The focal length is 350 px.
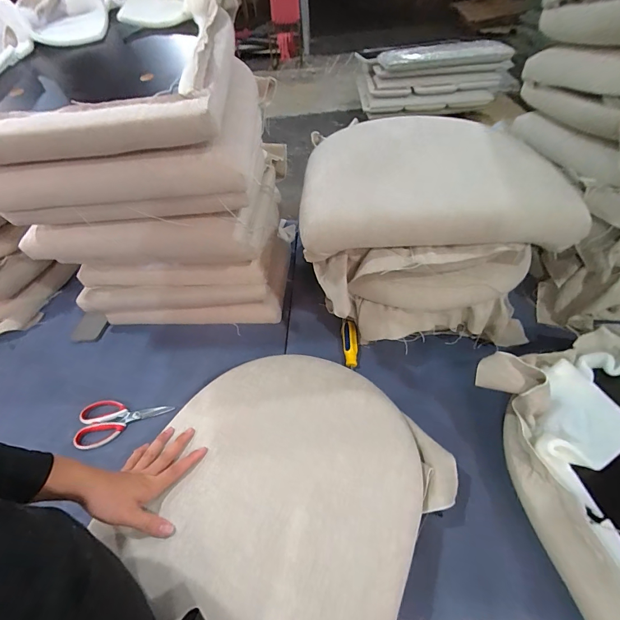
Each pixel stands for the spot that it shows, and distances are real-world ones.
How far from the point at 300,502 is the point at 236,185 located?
1.628 ft

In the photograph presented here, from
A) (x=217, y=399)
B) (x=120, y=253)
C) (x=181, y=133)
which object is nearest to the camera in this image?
(x=181, y=133)

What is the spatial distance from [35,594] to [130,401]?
546 mm

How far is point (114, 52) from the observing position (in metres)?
0.658

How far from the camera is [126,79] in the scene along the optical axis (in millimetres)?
666

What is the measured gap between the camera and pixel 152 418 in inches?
28.14

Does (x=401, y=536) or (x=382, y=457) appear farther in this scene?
(x=382, y=457)

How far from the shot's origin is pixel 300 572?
0.439 m

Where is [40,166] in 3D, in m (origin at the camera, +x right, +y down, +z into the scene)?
(-0.422, -0.225, 0.542)

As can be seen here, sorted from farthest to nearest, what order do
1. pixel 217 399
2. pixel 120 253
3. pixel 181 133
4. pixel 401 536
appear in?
pixel 120 253 > pixel 217 399 > pixel 181 133 > pixel 401 536

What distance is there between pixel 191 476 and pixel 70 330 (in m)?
0.595

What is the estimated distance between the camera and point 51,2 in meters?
0.677

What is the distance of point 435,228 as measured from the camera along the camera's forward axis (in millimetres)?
548

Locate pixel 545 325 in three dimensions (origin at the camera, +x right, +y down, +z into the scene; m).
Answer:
(0.540, 0.035, 0.794)

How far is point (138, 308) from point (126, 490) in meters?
0.456

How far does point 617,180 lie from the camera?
62.0 cm

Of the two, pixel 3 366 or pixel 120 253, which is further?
pixel 3 366

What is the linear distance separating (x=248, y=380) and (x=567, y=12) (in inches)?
37.76

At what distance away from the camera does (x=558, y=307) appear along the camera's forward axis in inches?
30.77

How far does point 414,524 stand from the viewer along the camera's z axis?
46.0 cm

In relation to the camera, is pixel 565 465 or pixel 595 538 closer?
pixel 595 538

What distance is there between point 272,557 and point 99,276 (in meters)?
0.699

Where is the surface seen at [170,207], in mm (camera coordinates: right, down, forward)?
(-244, -179, 603)
